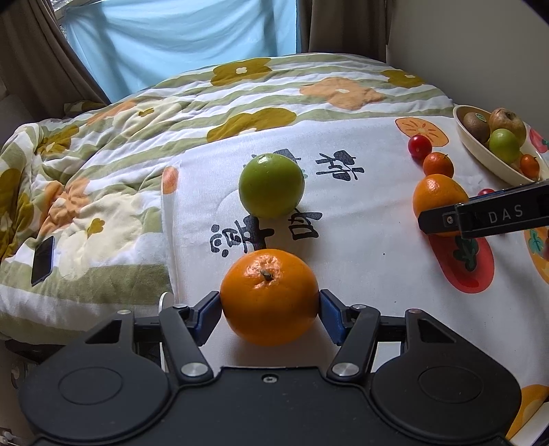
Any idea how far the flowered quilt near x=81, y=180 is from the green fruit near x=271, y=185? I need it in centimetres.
75.4
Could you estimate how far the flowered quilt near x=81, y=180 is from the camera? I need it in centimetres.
63.1
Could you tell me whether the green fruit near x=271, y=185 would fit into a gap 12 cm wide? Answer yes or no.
Yes
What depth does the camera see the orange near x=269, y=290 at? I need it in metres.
0.125
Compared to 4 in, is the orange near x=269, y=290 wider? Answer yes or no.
No
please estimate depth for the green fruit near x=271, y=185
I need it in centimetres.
19.3
